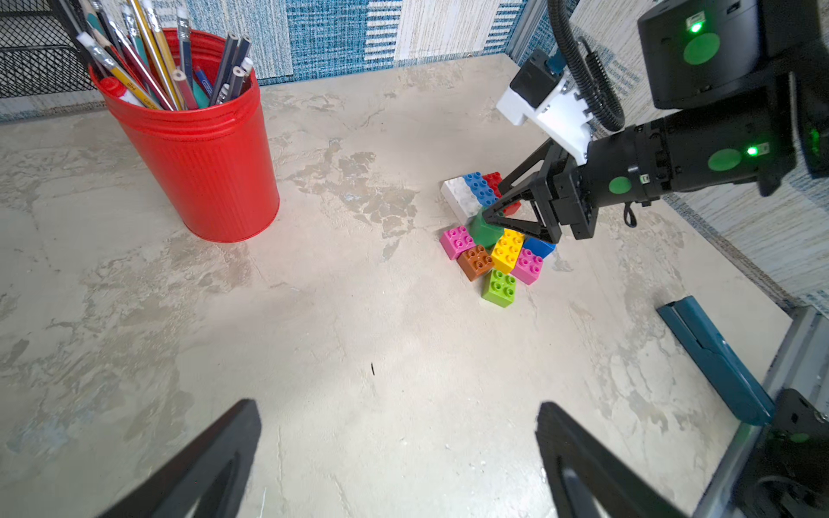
In this picture, the pink brick at (x=456, y=240) is left of the gripper or right? Reply in plain English.
Right for the pink brick at (x=456, y=240).

how far is the green square plastic brick at (x=499, y=288) away from the gripper tips
Give it in metres. Reply in plain English.
It's 0.272 m.

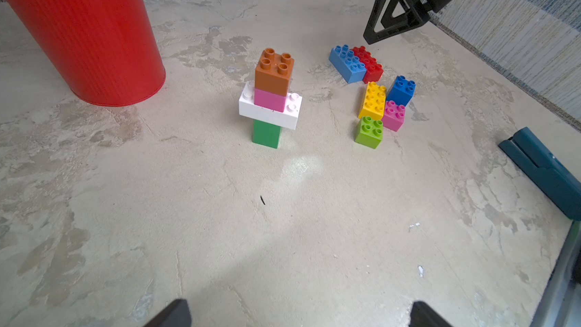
In this picture, the pink brick at (x=393, y=111) is left of the gripper or right? Reply in plain English.
Right for the pink brick at (x=393, y=111).

how far is the blue brick at (x=350, y=67) away from the gripper tips
Give it in metres. Reply in plain English.
It's 0.369 m.

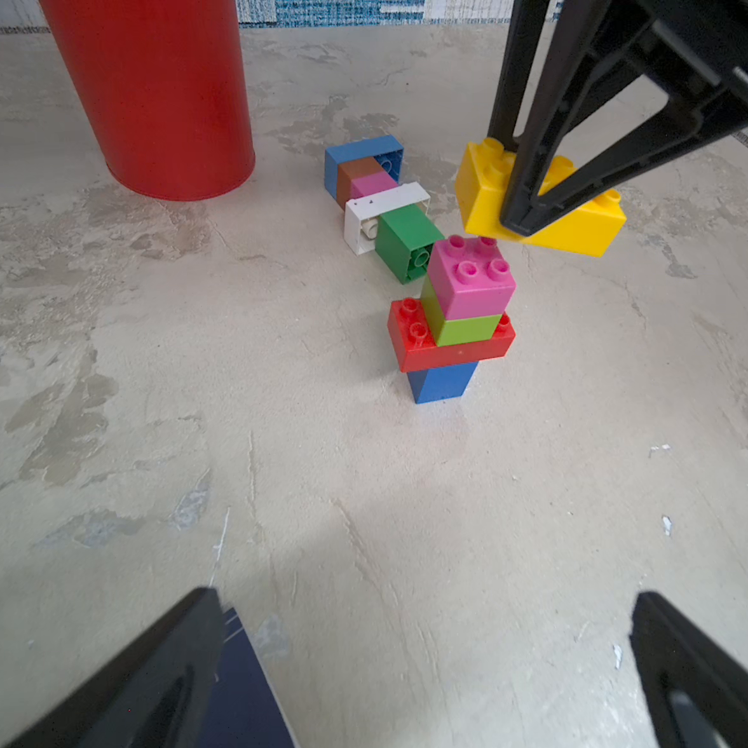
In this picture, the pink brick at (x=470, y=271) is left of the gripper or right? Reply in plain English.
Right for the pink brick at (x=470, y=271).

how far is the yellow oblong lego brick at (x=584, y=231) away from the gripper tips
Give it in metres. Reply in plain English.
It's 0.141 m.

